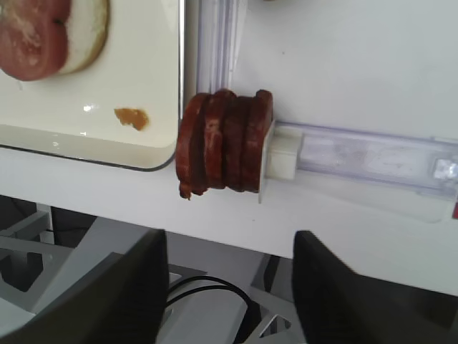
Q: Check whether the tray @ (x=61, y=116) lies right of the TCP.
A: No.
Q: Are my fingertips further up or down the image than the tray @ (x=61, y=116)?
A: Down.
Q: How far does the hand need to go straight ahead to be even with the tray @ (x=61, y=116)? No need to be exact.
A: 17cm.
